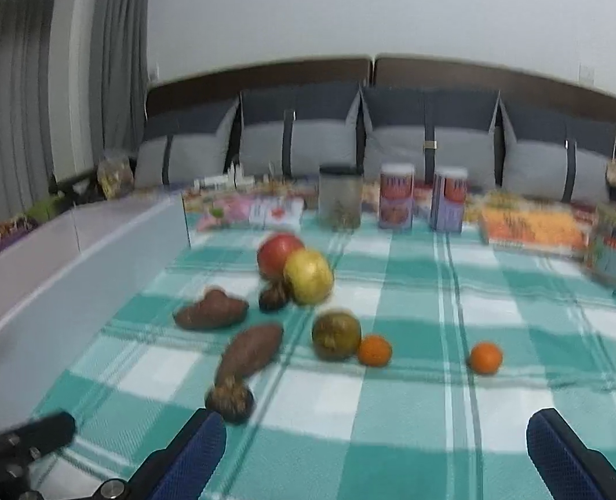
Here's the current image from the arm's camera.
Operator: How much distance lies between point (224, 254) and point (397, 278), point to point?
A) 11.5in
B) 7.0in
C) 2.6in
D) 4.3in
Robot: A) 11.5in
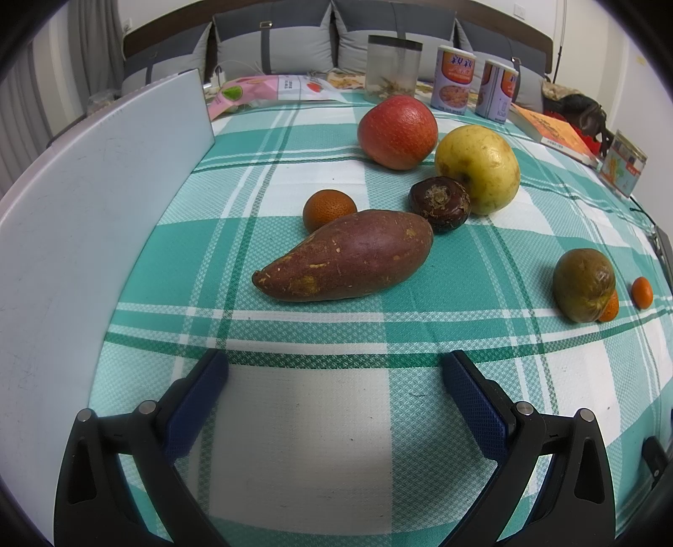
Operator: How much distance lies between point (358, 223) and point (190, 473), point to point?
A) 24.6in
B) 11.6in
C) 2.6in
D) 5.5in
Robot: D) 5.5in
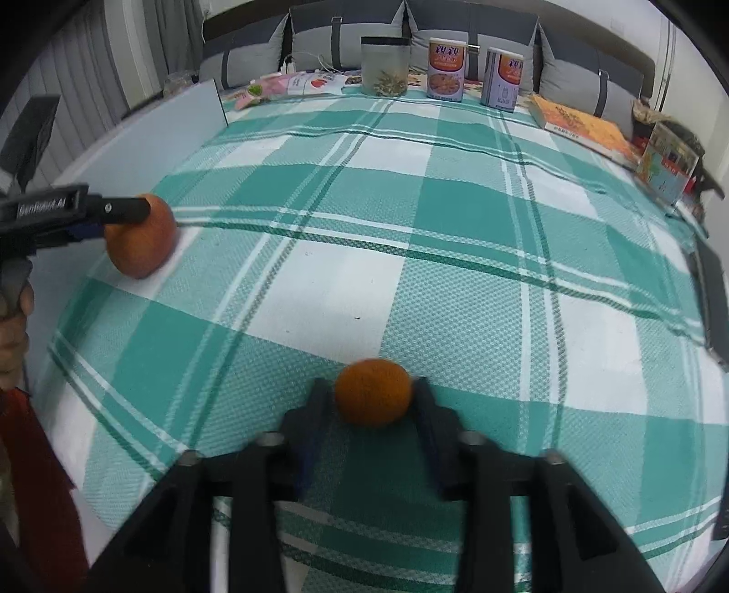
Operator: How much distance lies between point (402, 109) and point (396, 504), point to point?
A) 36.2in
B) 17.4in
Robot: B) 17.4in
